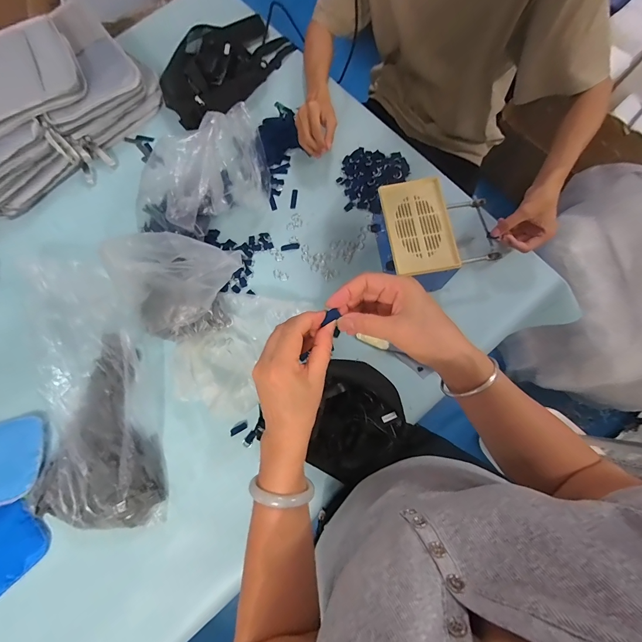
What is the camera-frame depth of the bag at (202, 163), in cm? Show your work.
Opposite edges: (137, 216), (262, 148)
Physical size parallel to the image plane ≈ 29.7 cm
Size in pixels = √((262 - 137)² + (216 - 148)²) = 142 px
Focal length ≈ 320 px
Distance = focal length × physical size / size in pixels = 320 × 29.7 / 142 = 66.9 cm
